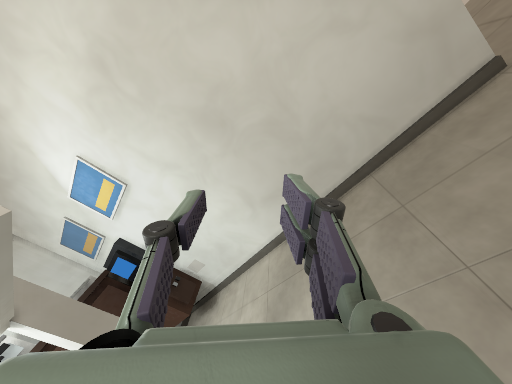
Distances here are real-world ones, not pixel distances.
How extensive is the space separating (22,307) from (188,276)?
1787 millimetres

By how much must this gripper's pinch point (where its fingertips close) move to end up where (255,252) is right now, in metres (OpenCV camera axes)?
(0.002, 0.732, 2.096)

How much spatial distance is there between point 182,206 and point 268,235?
2016mm

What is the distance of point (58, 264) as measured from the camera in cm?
255.8

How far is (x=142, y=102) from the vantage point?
144.5cm

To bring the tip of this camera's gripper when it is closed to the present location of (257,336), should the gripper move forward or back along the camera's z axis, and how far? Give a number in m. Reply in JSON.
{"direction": "back", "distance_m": 0.093}

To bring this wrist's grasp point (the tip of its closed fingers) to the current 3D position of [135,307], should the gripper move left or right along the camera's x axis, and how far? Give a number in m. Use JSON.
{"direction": "left", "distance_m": 0.028}

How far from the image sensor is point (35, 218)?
2276 mm

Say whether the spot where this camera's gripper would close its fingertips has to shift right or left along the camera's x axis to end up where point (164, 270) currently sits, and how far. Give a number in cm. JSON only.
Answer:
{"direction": "left", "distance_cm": 2.8}

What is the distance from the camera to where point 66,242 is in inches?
96.29

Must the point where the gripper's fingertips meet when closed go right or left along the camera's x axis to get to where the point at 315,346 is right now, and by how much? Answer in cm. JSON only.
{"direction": "right", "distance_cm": 1.9}

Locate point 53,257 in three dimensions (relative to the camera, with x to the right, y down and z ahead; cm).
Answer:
(-288.5, 93.3, 257.4)

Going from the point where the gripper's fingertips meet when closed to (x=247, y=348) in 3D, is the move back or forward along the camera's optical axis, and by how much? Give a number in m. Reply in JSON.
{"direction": "back", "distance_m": 0.098}

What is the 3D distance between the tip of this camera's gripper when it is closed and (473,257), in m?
1.152

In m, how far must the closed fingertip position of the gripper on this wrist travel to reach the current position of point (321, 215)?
0.059

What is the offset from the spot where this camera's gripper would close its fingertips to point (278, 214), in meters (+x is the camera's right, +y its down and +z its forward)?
(0.244, 0.223, 1.764)

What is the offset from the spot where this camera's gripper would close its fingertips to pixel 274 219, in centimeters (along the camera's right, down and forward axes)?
(20.6, 28.1, 180.3)

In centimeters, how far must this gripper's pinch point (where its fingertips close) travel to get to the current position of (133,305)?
8.3

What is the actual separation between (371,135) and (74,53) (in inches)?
90.46

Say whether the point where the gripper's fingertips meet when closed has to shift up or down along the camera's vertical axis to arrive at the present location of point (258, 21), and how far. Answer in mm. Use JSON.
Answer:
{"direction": "up", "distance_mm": 1083}
